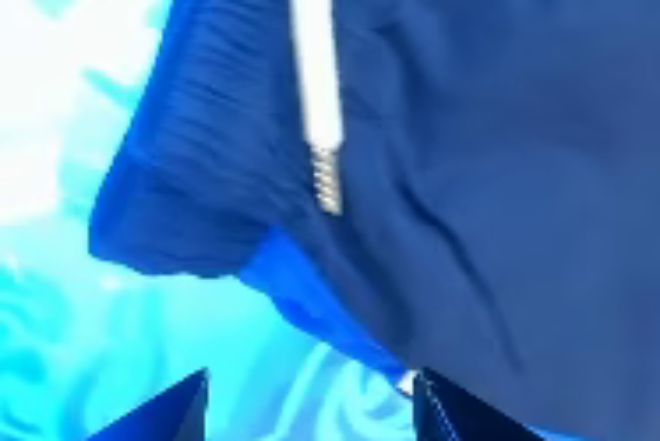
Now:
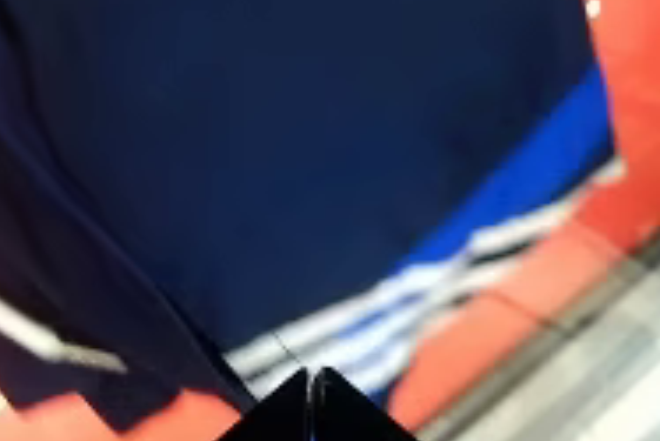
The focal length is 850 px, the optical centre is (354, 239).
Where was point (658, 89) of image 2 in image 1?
out of view
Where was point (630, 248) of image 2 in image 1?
out of view
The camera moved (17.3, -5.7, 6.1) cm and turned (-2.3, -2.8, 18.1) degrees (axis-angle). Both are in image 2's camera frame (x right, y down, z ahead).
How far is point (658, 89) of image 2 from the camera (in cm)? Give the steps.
Same point in image 1: out of view, so can't triangulate
Depth ≈ 42.4 cm
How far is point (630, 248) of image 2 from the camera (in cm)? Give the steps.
Same point in image 1: out of view, so can't triangulate
Depth ≈ 46.2 cm
